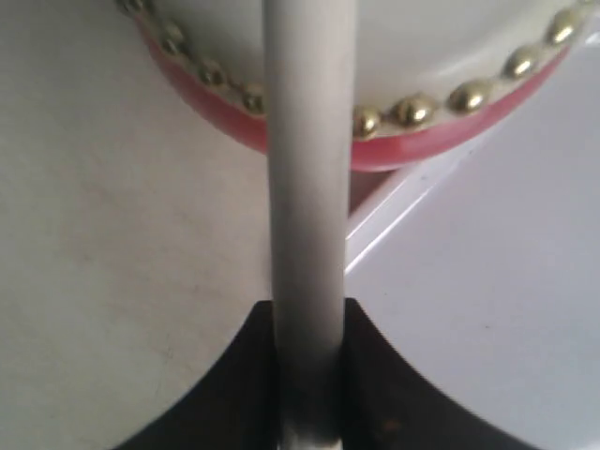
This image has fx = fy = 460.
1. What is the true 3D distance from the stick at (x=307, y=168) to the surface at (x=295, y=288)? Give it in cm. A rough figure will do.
About 2 centimeters, straight-line.
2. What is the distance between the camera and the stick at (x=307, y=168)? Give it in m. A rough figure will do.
I'd estimate 0.07 meters.
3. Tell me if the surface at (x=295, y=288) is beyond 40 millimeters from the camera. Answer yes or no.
Yes.
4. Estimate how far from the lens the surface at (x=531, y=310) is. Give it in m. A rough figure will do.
It's roughly 0.20 meters from the lens.
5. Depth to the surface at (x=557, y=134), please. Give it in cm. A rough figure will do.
Maybe 20 centimeters.
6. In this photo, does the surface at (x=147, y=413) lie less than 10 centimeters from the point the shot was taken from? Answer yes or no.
No.
